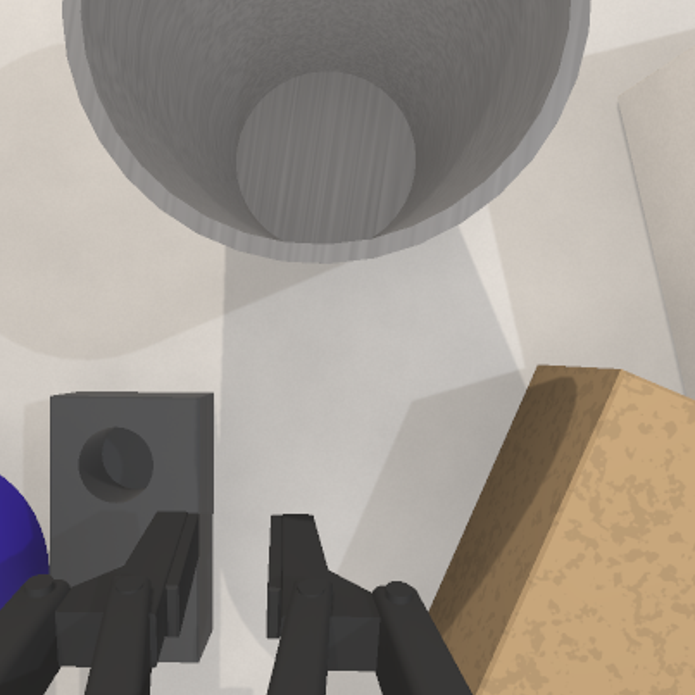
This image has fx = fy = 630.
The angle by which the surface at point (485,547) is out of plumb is 0 degrees.
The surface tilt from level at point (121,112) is 81 degrees.
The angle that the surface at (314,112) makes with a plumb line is 90 degrees.
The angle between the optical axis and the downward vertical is 2 degrees.
